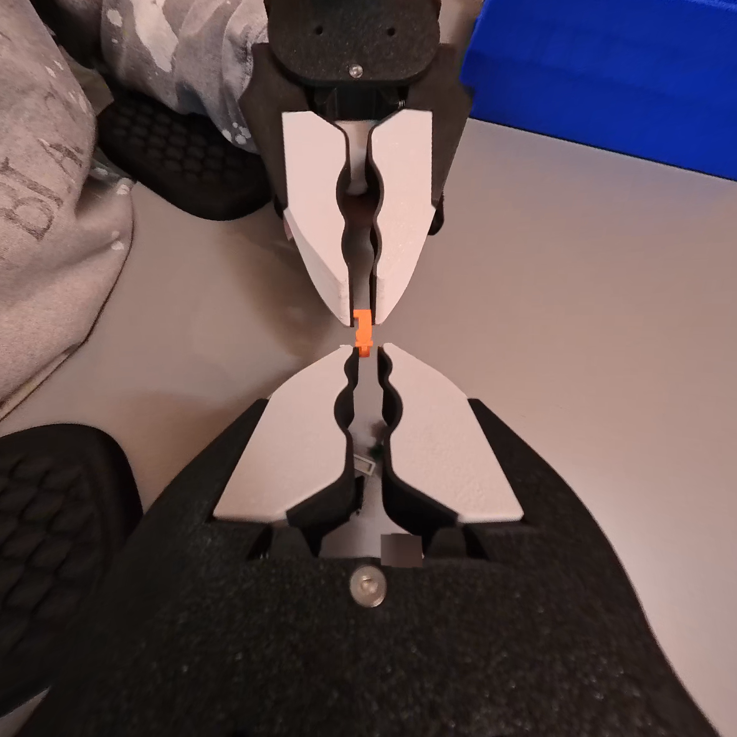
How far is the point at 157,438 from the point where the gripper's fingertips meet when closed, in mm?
146

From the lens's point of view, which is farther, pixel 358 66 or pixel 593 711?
pixel 358 66

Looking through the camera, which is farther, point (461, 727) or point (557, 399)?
point (557, 399)

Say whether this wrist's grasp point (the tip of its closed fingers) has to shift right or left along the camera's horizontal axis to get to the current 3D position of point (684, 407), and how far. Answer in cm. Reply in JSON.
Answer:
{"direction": "right", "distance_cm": 21.4}

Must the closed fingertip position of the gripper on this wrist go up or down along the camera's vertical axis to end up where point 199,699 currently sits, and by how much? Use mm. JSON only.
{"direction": "down", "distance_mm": 50}

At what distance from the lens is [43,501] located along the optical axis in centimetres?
15.8

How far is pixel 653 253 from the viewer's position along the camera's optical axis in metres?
0.255

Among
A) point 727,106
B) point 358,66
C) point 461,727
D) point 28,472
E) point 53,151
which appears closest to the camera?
point 461,727

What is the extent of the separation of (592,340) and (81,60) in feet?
1.510

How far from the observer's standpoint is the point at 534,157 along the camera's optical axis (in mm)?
291

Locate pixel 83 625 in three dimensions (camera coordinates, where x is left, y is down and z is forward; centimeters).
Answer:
(13.2, 11.8, 14.3)

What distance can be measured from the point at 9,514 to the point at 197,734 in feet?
0.662

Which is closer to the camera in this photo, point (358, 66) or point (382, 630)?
point (382, 630)

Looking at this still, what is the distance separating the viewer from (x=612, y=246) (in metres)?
0.256

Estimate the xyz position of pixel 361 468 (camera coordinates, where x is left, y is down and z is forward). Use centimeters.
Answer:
(0.4, 6.1, 18.6)

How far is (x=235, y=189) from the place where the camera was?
241 mm

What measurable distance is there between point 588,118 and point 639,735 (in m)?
0.393

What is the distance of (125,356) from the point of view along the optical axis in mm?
207

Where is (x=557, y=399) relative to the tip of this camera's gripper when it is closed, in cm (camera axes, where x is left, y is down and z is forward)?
(-12.7, 2.9, 6.4)

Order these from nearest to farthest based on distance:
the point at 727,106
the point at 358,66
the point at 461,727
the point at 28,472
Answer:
1. the point at 461,727
2. the point at 358,66
3. the point at 28,472
4. the point at 727,106

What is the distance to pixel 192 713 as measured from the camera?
3.8 cm

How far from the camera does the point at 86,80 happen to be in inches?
11.50

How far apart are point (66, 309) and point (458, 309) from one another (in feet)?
0.855

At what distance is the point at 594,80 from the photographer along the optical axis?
0.249m

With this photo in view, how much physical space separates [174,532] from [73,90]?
12.05 inches

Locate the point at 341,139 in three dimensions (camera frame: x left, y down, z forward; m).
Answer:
(0.012, -0.096, 0.130)

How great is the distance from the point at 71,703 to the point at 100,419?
0.198 meters
